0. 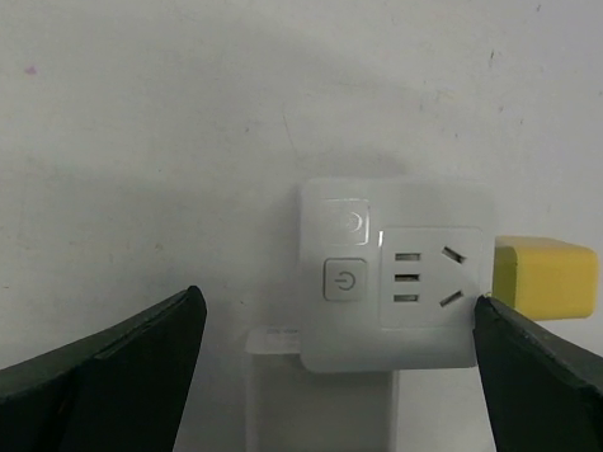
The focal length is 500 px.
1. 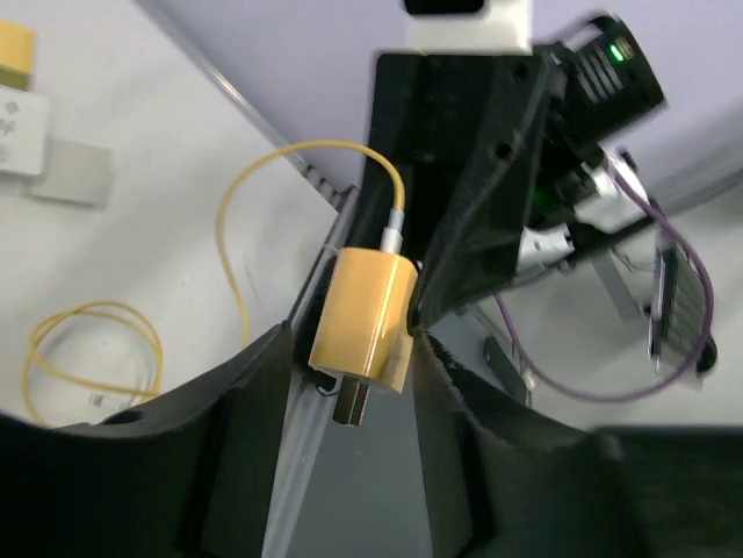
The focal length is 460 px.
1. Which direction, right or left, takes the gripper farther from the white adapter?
right
